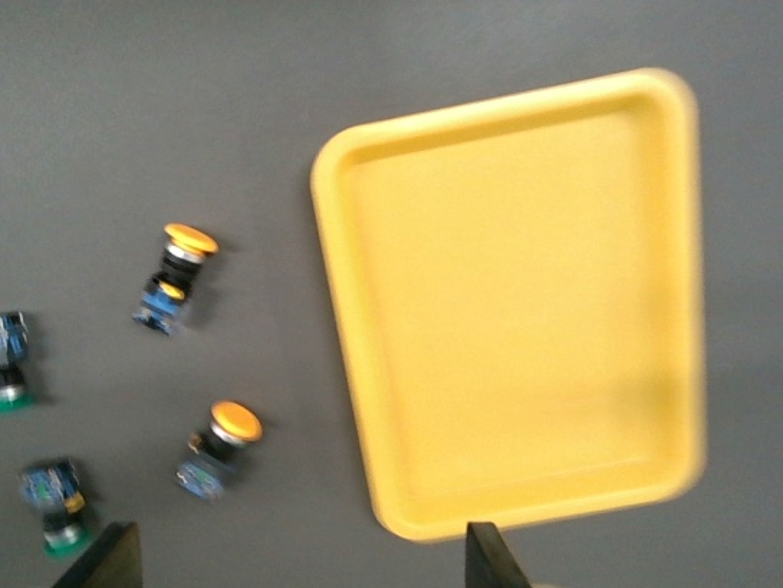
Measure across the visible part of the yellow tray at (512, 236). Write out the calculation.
True size ≈ 33.3 cm
Opposite edges: (493, 100), (574, 514)
Apparent size = sqrt((574 - 493)^2 + (514 - 100)^2) = 422 px
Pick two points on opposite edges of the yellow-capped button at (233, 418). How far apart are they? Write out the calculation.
True size ≈ 4.5 cm
Opposite edges: (214, 405), (260, 436)
Apparent size = sqrt((260 - 214)^2 + (436 - 405)^2) = 55 px
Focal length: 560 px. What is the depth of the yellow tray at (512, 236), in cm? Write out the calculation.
Depth = focal length * true size / apparent size = 560 * 33.3 / 422 = 44.2 cm
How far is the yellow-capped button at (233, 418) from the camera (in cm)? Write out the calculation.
Depth = focal length * true size / apparent size = 560 * 4.5 / 55 = 45.8 cm
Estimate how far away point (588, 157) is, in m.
0.41
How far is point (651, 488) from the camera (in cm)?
45.5
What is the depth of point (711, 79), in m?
0.40
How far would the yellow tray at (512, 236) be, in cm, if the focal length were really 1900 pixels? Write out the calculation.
Depth = focal length * true size / apparent size = 1900 * 33.3 / 422 = 149.9 cm
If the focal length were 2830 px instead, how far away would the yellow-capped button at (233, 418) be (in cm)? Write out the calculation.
Depth = focal length * true size / apparent size = 2830 * 4.5 / 55 = 231.5 cm
